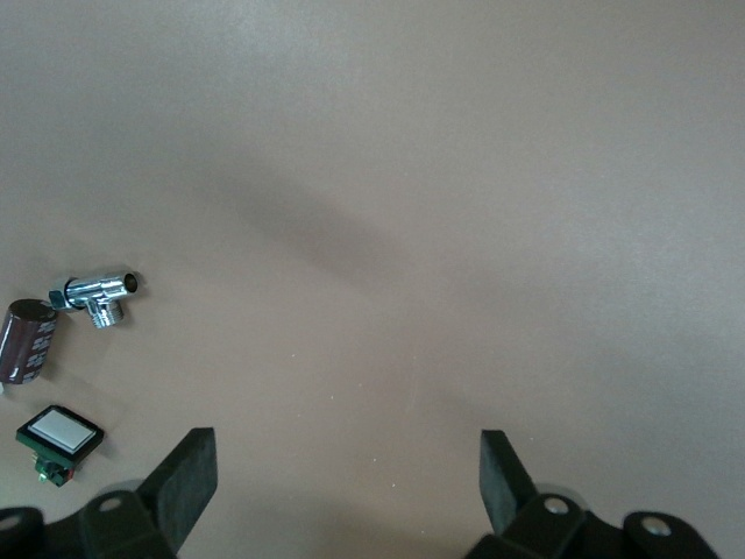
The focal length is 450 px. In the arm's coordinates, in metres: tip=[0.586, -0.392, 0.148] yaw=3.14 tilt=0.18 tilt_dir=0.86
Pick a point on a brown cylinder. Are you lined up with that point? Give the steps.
Brown cylinder: at (29, 323)
Going straight down, the gripper lands at: (387, 324)
Gap right in the picture ≈ -0.260 m
Gap up in the picture ≈ 0.002 m
Picture right, in the arm's axes = (cos(yaw), sin(yaw)) = (cos(3.14), sin(3.14)) = (-1.000, 0.002)
Picture up, in the arm's axes = (-sin(yaw), cos(yaw)) = (-0.002, -1.000)
Move = gap right * picture right + gap up * picture up = -0.260 * (-1.000, 0.002) + 0.002 * (-0.002, -1.000) = (0.260, -0.003) m
New position = tip + move = (0.586, -0.392) + (0.260, -0.003) = (0.846, -0.395) m
Length of the move = sqrt(0.260^2 + (-0.003)^2) = 0.260 m
Lined up (within 0.02 m)? 0.260 >= 0.02, so no
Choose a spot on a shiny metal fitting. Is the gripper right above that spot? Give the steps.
Shiny metal fitting: at (99, 294)
Going straight down, the gripper lands at: (387, 324)
Gap right in the picture ≈ -0.201 m
Gap up in the picture ≈ 0.024 m
Picture right, in the arm's axes = (cos(yaw), sin(yaw)) = (cos(3.14), sin(3.14)) = (-1.000, 0.002)
Picture up, in the arm's axes = (-sin(yaw), cos(yaw)) = (-0.002, -1.000)
Move = gap right * picture right + gap up * picture up = -0.201 * (-1.000, 0.002) + 0.024 * (-0.002, -1.000) = (0.201, -0.024) m
New position = tip + move = (0.586, -0.392) + (0.201, -0.024) = (0.787, -0.416) m
Length of the move = sqrt(0.201^2 + (-0.024)^2) = 0.202 m
Lined up (within 0.02 m)? 0.202 >= 0.02, so no
